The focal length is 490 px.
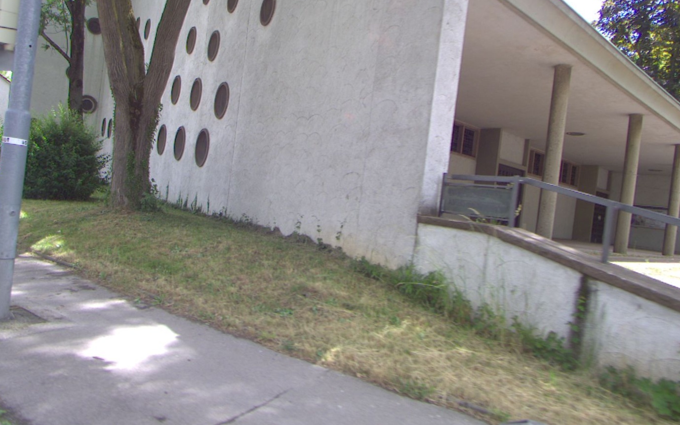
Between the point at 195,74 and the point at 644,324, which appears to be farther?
the point at 195,74

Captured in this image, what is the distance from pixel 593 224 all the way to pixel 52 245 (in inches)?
929

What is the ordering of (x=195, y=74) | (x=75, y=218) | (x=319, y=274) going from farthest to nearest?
(x=195, y=74)
(x=75, y=218)
(x=319, y=274)

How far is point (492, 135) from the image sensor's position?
1737 cm

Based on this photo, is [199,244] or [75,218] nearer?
[199,244]

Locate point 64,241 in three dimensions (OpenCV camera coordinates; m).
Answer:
(-4.15, 0.42, 7.09)

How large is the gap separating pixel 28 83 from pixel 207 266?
2.85 m

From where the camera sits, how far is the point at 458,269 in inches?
210

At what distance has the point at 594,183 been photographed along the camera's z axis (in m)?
23.8

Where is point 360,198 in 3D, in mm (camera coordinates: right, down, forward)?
(291, -194, 7033)

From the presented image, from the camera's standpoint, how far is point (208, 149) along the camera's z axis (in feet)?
39.9

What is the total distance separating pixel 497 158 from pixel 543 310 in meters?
13.4

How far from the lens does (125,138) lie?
898 centimetres

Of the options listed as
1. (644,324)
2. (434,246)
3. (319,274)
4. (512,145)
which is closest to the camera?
(644,324)

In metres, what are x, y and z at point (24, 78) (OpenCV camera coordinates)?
(-2.69, -1.10, 3.98)

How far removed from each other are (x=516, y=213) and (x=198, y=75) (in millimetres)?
10648

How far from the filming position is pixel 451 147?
20.3 feet

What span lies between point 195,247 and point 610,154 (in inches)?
730

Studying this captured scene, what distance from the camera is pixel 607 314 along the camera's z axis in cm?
414

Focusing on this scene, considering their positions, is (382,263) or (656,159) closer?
(382,263)

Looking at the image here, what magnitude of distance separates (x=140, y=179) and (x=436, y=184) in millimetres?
6018

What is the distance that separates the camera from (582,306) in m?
4.26

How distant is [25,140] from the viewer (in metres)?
4.05
